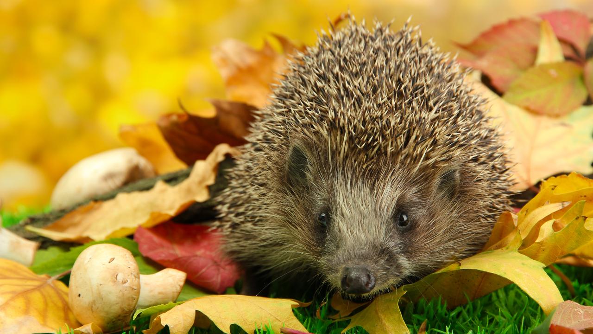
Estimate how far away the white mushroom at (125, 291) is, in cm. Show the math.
Edges: (68, 284), (183, 284)
Real size ≈ 4.1 cm
Apparent size = 183 - 68 = 115 px
Focal length ≈ 1980 px
Depth = focal length × real size / apparent size = 1980 × 4.1 / 115 = 70.6 cm
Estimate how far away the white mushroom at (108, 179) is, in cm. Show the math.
Edges: (50, 201), (151, 164)
Real size ≈ 4.6 cm
Apparent size = √((151 - 50)² + (201 - 164)²) = 108 px
Depth = focal length × real size / apparent size = 1980 × 4.6 / 108 = 84.3 cm
